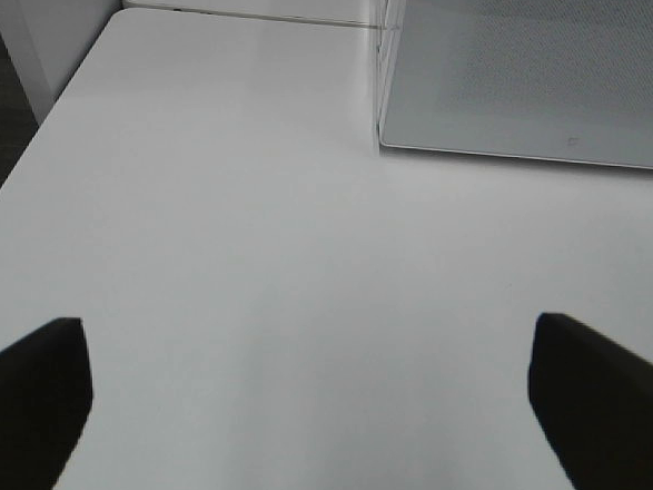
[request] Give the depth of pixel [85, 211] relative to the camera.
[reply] 46.5 centimetres.
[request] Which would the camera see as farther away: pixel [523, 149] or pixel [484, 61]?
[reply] Pixel [523, 149].
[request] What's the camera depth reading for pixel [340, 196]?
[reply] 49.1 centimetres.
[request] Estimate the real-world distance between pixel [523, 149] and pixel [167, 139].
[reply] 33.8 centimetres.
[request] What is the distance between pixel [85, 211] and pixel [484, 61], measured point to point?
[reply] 35.4 centimetres.
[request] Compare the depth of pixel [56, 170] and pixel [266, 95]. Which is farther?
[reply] Pixel [266, 95].
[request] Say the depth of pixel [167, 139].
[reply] 52.8 centimetres.
